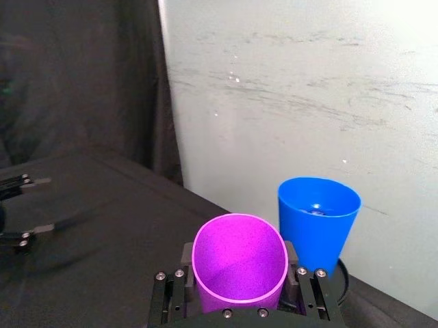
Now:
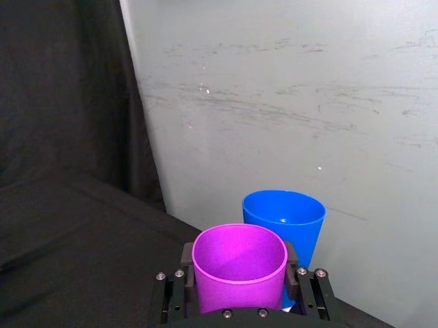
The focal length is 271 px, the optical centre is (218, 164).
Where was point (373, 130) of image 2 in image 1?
[403, 126]
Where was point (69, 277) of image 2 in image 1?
[106, 242]
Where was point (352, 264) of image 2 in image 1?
[368, 257]
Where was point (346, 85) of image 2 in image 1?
[380, 80]
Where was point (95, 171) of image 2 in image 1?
[122, 151]
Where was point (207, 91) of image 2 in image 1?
[237, 80]
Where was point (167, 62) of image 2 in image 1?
[198, 49]
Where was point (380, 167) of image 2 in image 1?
[407, 163]
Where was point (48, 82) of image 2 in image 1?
[86, 62]
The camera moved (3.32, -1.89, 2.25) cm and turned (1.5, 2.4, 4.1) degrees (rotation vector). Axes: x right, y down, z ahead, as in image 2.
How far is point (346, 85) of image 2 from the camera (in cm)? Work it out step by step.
Match in image 1: (380, 80)
Lens distortion: small
Corrected for the turn = (380, 80) rotated by (-1.5, -2.4, -4.1) degrees = (358, 79)
Shift in x = 358 - 346 = 12 px
Pixels from centre = 358 - 218 = 140 px
Depth = (focal length * move right - pixels from centre * move ahead) / shift = (271 * 3.32 - 140 * 2.25) / 12 = (899.72 - 315) / 12 = 584.72 / 12 = 48.7 cm
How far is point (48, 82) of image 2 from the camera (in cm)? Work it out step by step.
Match in image 1: (86, 62)
Lens distortion: small
Corrected for the turn = (86, 62) rotated by (-1.5, -2.4, -4.1) degrees = (66, 78)
Shift in x = 66 - 48 = 18 px
Pixels from centre = 66 - 218 = -152 px
Depth = (focal length * move right - pixels from centre * move ahead) / shift = (271 * 3.32 - (-152) * 2.25) / 18 = (899.72 - (-342)) / 18 = 1241.72 / 18 = 69.0 cm
